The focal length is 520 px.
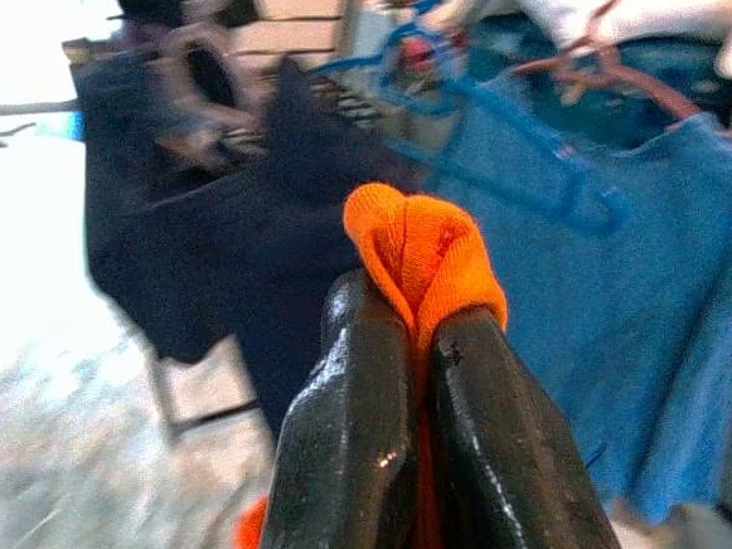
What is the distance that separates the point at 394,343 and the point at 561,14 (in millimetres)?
993

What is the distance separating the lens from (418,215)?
81mm

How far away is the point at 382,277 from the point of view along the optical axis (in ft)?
0.257

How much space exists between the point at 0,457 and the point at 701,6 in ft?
4.724

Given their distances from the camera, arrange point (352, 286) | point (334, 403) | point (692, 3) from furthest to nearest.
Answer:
point (692, 3) > point (352, 286) > point (334, 403)

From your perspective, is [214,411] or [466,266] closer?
[466,266]

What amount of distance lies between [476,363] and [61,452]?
102.0 cm

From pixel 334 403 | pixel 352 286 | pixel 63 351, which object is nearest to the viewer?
pixel 334 403

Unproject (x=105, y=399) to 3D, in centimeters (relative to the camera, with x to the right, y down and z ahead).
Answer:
(-49.9, 23.9, 97.0)

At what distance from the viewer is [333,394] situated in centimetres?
6.4

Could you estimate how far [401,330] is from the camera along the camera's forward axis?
0.074 metres

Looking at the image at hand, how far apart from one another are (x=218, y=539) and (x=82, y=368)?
0.480 meters

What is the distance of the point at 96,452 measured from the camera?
88.2 centimetres

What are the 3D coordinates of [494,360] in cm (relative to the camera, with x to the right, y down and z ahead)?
(1.7, 1.1, 6.6)

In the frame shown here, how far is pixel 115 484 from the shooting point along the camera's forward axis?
841mm

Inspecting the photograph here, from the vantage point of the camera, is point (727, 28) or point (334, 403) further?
point (727, 28)

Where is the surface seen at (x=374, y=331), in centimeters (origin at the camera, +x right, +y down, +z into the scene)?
(0.1, 0.8, 7.1)

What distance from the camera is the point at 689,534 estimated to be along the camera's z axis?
845 mm

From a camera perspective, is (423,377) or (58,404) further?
(58,404)

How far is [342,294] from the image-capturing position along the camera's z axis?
0.272 feet

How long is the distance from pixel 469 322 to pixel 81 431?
1030 millimetres

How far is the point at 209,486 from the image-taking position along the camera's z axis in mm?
847
